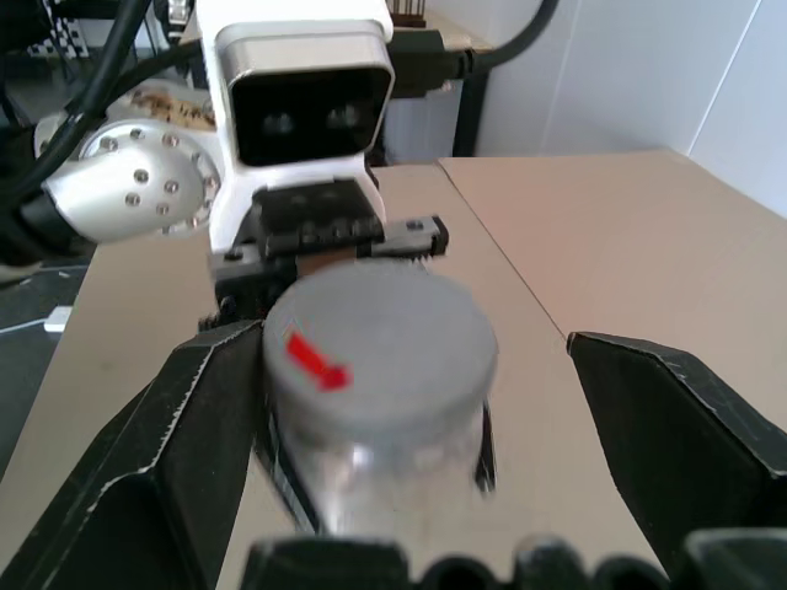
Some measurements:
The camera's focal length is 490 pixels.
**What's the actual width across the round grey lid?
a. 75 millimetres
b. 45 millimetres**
b

